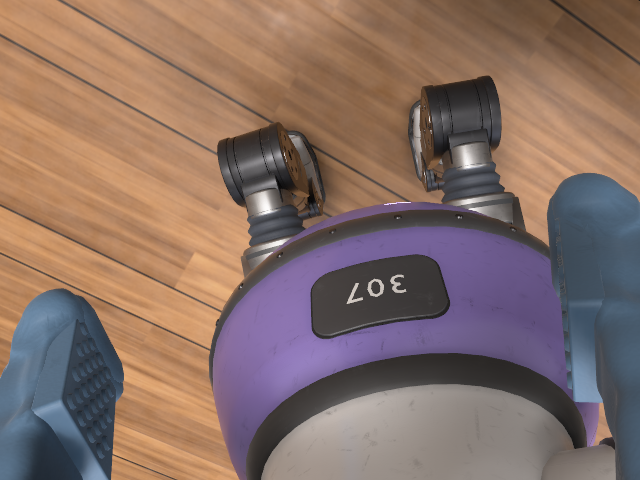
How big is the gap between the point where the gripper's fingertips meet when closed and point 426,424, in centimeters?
30.0

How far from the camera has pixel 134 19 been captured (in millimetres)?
1230

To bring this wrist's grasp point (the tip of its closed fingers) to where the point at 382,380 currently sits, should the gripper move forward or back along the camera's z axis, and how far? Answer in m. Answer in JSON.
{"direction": "forward", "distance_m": 0.298}

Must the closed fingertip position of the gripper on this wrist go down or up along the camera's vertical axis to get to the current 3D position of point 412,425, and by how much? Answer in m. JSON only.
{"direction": "down", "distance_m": 0.116}

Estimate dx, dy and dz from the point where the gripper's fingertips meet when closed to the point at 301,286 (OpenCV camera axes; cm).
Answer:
(-1.7, 3.3, 41.1)

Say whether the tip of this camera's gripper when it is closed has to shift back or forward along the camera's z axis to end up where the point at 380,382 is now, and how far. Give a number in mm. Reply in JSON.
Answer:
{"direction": "forward", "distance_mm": 298}

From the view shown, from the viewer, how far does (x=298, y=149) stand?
4.284 ft

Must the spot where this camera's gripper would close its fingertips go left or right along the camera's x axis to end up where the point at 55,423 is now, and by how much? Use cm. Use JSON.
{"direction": "left", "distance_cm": 4.6}

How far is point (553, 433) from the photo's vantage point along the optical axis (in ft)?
1.390

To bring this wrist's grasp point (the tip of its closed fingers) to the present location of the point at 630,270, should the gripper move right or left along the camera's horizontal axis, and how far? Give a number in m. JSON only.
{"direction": "right", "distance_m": 0.051}

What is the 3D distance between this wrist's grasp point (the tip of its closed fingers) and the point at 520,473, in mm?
301

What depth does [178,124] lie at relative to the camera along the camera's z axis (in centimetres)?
133.4

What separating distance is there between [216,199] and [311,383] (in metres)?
1.007

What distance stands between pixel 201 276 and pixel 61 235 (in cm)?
35.7

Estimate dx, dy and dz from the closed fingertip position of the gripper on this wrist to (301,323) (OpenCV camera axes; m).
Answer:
(-0.016, 0.062, 0.374)

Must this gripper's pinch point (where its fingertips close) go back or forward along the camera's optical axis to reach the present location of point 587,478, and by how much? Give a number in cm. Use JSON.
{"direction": "forward", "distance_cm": 22.9}

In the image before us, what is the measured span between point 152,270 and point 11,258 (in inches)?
14.00

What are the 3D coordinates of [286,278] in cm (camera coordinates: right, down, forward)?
(-3.2, 3.7, 57.1)

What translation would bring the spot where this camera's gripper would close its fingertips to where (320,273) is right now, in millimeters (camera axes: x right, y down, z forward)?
(1, 21, 412)

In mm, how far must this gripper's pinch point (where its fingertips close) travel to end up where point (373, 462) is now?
288
